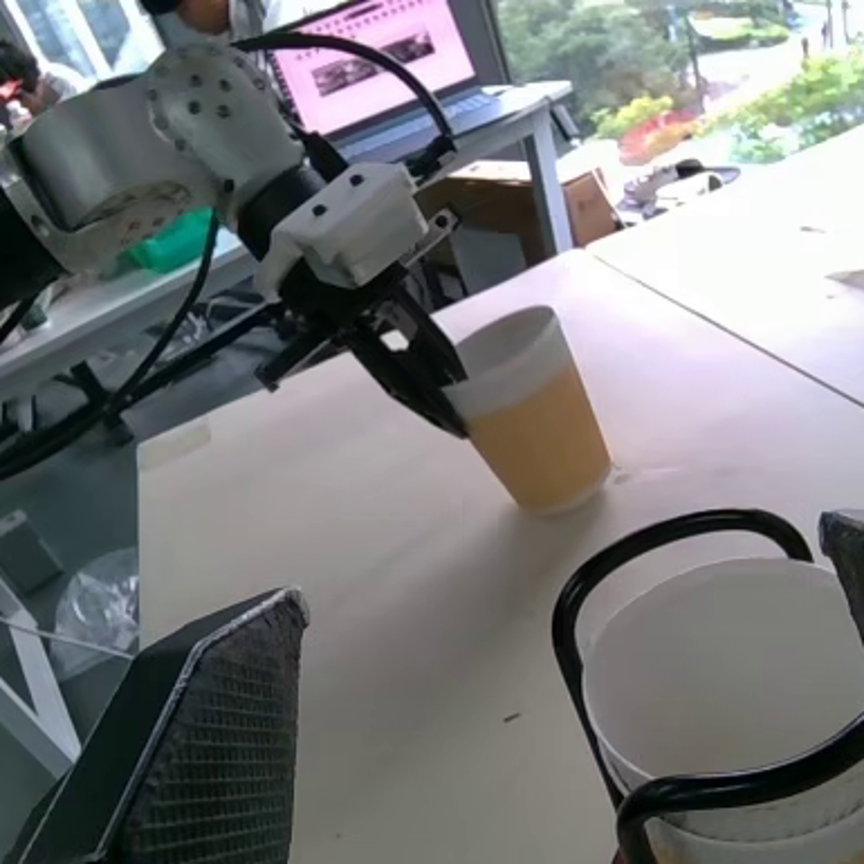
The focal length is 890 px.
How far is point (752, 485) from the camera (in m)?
0.413
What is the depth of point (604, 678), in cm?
20.4
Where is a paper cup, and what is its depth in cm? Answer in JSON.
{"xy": [526, 409], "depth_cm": 41.4}
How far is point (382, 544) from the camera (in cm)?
45.0
